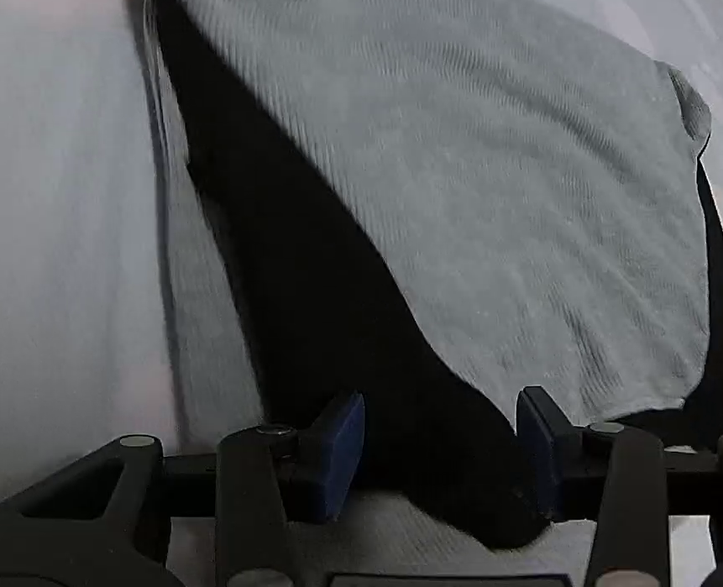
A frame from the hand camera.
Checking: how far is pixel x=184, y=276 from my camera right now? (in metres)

0.157 metres

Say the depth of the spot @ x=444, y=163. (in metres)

0.228 metres

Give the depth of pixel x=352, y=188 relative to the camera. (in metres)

0.197 metres

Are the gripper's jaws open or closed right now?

Open

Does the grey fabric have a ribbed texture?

Yes, fine ribbed lines run across the grey fabric.

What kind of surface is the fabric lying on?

A pale, whitish surface

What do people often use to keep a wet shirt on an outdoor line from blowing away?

Clothes pegs

